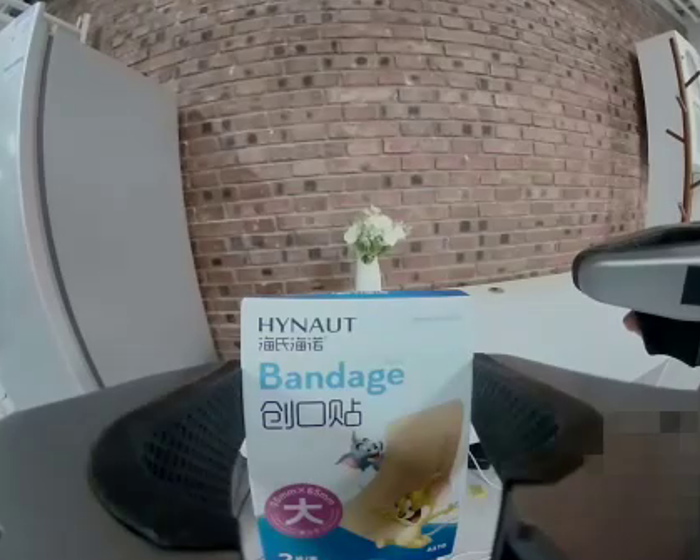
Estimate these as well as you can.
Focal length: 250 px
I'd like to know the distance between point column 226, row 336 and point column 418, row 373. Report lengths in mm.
about 1088mm
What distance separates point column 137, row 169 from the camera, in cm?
about 50.4cm
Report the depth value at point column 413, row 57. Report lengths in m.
about 0.640m
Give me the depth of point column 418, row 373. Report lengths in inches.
about 3.5in
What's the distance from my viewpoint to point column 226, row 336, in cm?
about 101.0cm
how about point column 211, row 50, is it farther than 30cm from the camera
yes
